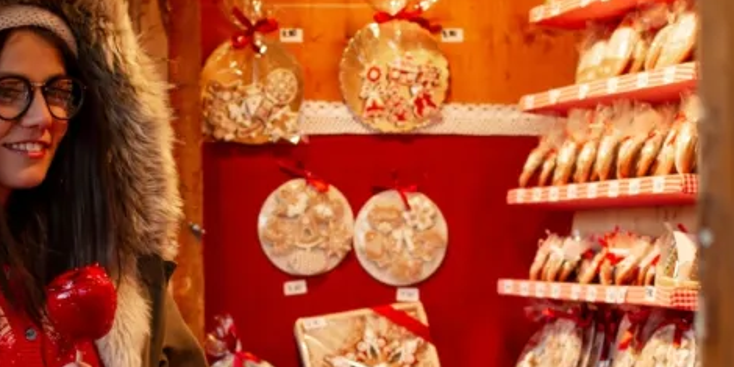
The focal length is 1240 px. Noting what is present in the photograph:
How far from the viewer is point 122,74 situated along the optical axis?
2019mm

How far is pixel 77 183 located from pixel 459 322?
2.93 meters

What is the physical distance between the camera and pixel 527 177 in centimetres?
421

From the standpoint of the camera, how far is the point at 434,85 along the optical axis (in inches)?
182

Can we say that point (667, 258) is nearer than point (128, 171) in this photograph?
No

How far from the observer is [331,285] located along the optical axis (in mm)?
4592

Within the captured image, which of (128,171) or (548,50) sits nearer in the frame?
(128,171)

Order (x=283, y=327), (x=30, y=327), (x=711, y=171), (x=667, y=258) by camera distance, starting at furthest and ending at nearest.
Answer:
1. (x=283, y=327)
2. (x=667, y=258)
3. (x=30, y=327)
4. (x=711, y=171)

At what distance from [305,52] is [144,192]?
261 cm

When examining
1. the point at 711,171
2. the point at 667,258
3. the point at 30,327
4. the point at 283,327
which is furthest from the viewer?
the point at 283,327

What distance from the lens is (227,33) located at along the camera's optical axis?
4477 millimetres

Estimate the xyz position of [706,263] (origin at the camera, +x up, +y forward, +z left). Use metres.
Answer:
(-0.07, 1.05, -0.28)

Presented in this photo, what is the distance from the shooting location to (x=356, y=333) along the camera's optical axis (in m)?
4.41

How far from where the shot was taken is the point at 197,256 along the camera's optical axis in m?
4.07

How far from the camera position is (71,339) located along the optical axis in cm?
178

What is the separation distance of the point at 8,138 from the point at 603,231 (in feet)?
9.25

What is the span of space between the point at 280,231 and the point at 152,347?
8.41 feet

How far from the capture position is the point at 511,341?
15.8 feet

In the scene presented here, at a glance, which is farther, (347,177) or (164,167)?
(347,177)

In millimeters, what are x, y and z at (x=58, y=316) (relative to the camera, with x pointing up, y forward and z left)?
(-181, 1674, 420)

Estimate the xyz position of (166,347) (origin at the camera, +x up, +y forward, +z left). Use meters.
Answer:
(-0.27, 2.03, 0.33)

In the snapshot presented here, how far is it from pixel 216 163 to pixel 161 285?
2.46m

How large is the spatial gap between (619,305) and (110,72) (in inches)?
92.3
